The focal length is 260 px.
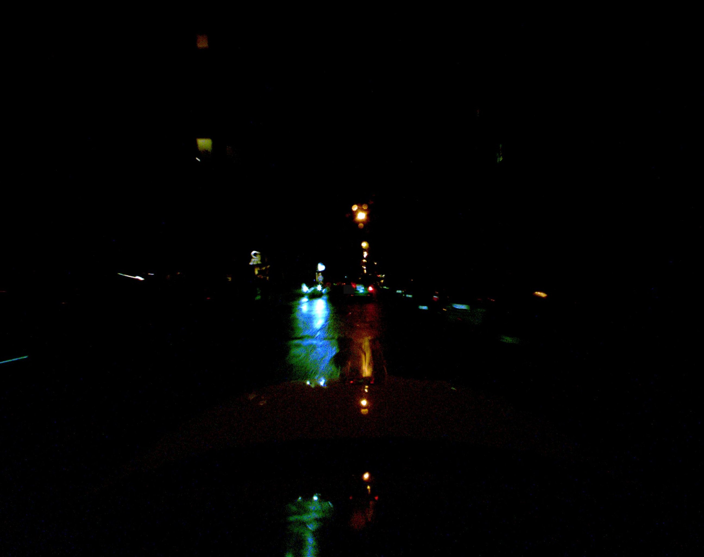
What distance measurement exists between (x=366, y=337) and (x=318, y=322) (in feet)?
8.28

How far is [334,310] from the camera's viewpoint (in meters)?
13.5

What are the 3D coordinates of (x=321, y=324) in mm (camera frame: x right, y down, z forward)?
(-1225, 1645, 9211)

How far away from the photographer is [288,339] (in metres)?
7.10

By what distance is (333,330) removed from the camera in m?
8.25

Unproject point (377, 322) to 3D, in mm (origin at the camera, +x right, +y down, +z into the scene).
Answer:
(757, 1632, 9557)

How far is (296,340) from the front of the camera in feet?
23.7

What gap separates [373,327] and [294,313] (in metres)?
4.66

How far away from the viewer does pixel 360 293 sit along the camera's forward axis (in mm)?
19029

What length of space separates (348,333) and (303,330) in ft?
4.81

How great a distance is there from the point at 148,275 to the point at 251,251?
6083mm

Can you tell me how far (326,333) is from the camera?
7.90 meters

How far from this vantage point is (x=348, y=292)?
19334 millimetres

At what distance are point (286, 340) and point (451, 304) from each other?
462cm

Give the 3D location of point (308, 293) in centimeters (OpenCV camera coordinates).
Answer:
(-474, 162, 2556)

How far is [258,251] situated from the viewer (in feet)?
60.5

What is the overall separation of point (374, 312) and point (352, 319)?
2.44 m

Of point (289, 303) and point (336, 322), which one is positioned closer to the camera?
point (336, 322)

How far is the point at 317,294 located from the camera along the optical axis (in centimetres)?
2577
